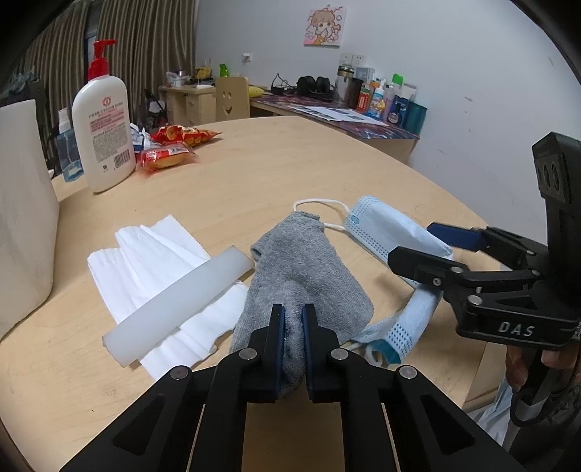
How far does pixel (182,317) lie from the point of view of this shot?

0.111 meters

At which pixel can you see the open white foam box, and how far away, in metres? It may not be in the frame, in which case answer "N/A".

N/A

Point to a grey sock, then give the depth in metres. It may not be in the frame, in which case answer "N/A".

(305,268), 0.121 meters

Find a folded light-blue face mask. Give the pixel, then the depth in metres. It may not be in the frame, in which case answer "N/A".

(392,232), 0.156 meters

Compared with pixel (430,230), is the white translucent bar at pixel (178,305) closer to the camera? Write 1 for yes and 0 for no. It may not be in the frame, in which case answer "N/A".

1

